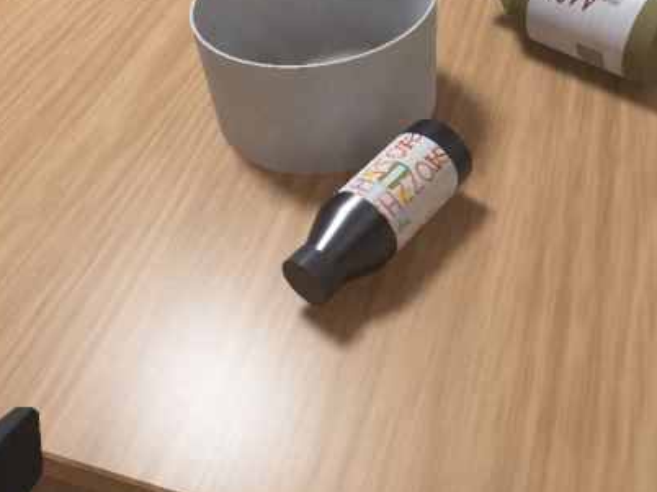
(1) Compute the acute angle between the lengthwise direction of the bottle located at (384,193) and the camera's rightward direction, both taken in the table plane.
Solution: 50 deg
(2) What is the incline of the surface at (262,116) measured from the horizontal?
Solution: 89 deg
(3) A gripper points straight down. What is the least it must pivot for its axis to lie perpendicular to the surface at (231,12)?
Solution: 90 deg
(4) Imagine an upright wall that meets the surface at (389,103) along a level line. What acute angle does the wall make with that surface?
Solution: 1 deg
